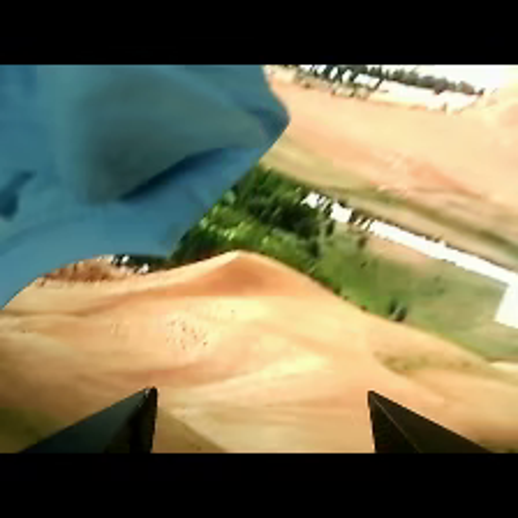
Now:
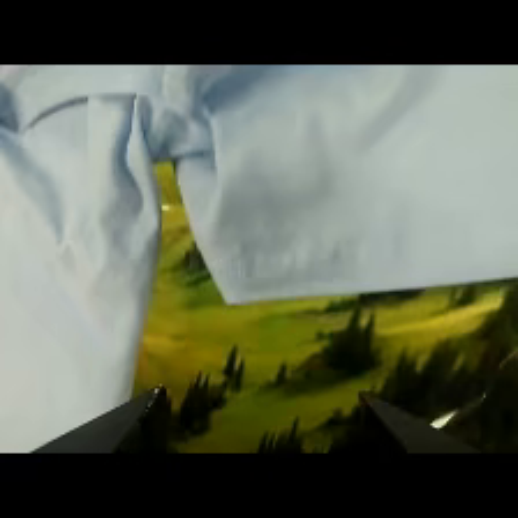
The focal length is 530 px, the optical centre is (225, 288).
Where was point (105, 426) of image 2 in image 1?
on the gripper
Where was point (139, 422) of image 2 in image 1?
on the gripper
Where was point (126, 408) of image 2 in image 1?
on the gripper
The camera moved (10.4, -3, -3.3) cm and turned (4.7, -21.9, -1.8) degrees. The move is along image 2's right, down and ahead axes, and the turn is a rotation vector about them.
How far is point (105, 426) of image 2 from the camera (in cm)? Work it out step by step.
Same point in image 1: it moves with the camera, so can't triangulate
Estimated depth ≈ 12.8 cm
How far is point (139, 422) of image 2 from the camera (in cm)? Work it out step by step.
Same point in image 1: it moves with the camera, so can't triangulate
Estimated depth ≈ 14.1 cm
